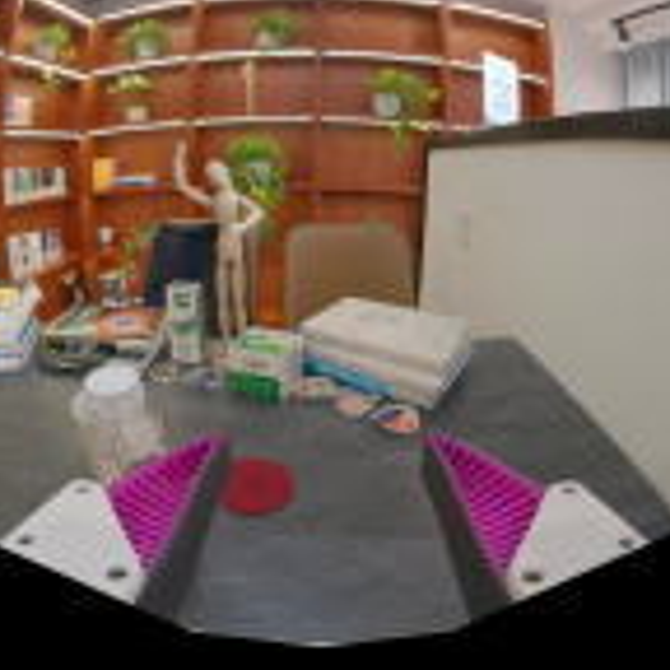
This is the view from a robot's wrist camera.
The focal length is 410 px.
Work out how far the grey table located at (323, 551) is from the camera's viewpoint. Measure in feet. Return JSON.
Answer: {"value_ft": 1.1}
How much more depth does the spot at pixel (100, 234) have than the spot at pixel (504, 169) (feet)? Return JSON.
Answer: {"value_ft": 5.6}
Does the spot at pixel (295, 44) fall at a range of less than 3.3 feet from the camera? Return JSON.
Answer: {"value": false}
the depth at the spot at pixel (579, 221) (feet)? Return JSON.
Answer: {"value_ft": 1.7}
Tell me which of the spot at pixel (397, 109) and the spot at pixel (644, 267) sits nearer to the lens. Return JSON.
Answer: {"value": "spot at pixel (644, 267)"}
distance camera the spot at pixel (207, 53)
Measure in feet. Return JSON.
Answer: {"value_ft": 6.3}
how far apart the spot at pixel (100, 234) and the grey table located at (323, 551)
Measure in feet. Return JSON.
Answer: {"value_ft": 9.4}
